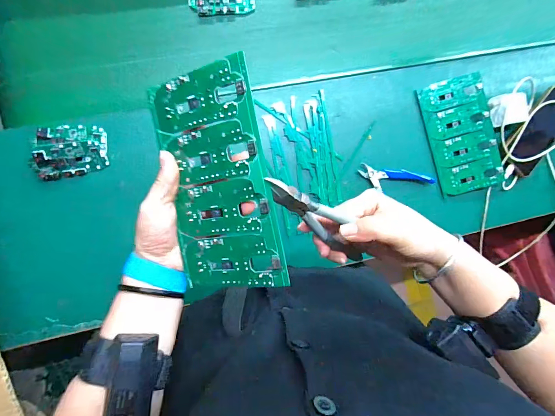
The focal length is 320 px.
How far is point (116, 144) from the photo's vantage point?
458 millimetres

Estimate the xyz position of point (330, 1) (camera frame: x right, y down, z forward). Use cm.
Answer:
(8.6, -33.4, 50.1)

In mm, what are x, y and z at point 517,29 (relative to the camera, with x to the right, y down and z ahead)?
(419, -313, 543)

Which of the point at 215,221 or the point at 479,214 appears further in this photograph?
the point at 479,214

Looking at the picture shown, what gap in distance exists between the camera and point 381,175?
51.3 cm

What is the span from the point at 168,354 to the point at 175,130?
202 millimetres

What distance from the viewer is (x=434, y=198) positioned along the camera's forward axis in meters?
0.529

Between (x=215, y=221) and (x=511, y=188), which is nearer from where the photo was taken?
(x=215, y=221)

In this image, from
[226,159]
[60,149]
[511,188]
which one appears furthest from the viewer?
[511,188]

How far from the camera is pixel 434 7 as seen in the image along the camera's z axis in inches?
20.46

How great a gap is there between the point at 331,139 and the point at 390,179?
119mm

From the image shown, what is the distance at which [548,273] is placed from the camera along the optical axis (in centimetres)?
87.8

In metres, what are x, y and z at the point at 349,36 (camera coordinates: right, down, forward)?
(0.119, -0.283, 0.514)

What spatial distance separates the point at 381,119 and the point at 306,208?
32.2cm

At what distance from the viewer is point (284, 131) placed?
19.35 inches

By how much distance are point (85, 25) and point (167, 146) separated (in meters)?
0.320

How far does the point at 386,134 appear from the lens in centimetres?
51.7

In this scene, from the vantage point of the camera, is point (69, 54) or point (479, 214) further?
point (479, 214)

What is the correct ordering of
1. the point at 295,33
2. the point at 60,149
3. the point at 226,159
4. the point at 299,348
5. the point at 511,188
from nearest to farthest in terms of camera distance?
1. the point at 299,348
2. the point at 226,159
3. the point at 60,149
4. the point at 295,33
5. the point at 511,188

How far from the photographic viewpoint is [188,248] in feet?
0.994

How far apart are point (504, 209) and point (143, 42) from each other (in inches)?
26.25

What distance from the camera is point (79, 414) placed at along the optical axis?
10.05 inches

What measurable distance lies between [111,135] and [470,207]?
590 millimetres
